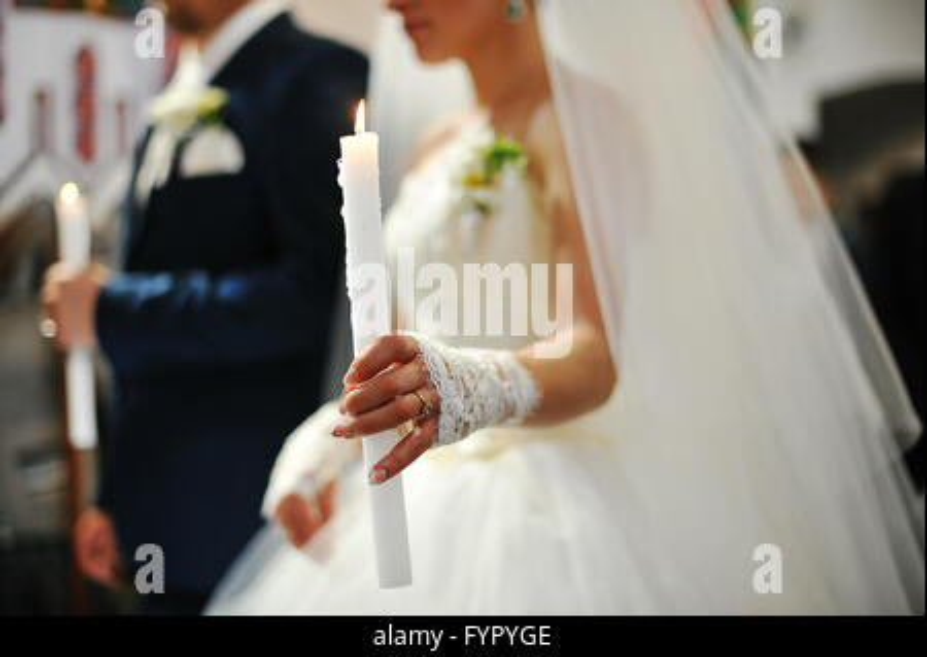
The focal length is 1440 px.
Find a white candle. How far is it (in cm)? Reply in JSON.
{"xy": [367, 328], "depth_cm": 99.1}
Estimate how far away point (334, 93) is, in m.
1.471
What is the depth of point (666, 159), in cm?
125.6
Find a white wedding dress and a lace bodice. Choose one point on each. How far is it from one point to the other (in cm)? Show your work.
White wedding dress: at (561, 487), depth ≈ 123.4 cm
Lace bodice: at (464, 235), depth ≈ 128.9 cm
Gap across the image ≈ 23.4 cm
Depth gap = 128.9 - 123.4 = 5.5 cm
Straight-line distance = √(gap across the image² + depth gap²) = √(23.4² + 5.5²) = 24.0 cm
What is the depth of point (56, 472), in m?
1.773
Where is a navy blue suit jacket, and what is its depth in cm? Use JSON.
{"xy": [229, 312], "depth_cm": 139.5}
